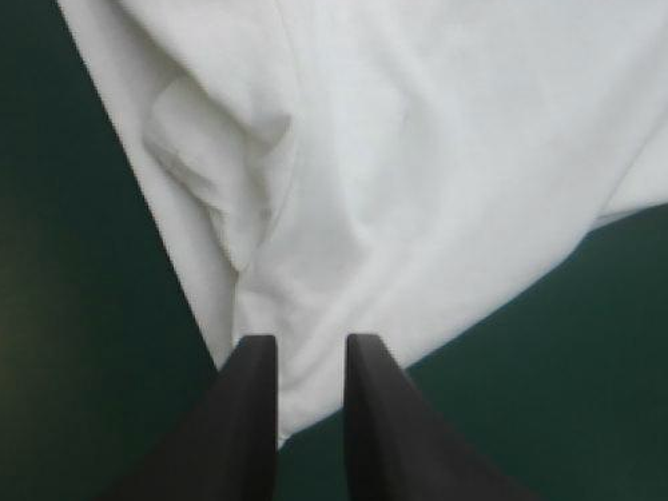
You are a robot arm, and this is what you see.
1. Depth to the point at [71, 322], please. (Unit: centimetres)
Roughly 24.6 cm.
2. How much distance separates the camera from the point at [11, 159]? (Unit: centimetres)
Roughly 23.4 cm.
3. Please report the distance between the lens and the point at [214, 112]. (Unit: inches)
Roughly 9.0 in.
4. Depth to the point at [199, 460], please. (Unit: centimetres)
Roughly 7.8 cm.
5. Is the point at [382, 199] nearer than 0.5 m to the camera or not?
Yes.
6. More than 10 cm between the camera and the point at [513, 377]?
Yes.
